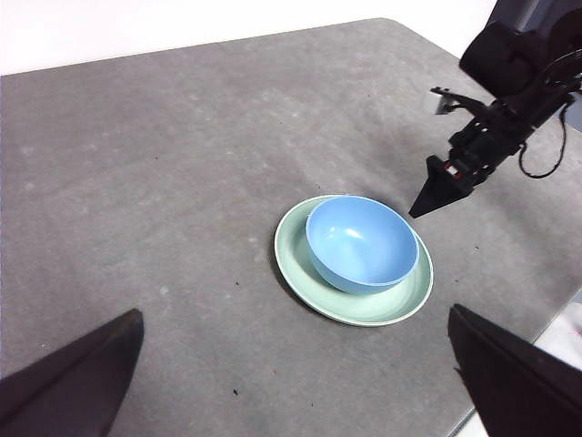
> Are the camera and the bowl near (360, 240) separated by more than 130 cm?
No.
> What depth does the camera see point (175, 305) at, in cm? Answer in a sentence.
The distance from the camera to point (175, 305) is 44.3 cm.
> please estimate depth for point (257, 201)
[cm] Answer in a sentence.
The distance from the camera to point (257, 201) is 57.3 cm.
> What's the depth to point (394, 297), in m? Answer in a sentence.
Relative to the camera, point (394, 297) sits at a depth of 0.500 m.
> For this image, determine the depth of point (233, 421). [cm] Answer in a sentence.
Point (233, 421) sits 37.8 cm from the camera.
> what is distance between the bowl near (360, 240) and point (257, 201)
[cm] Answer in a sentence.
The distance separating the bowl near (360, 240) and point (257, 201) is roughly 15.1 cm.
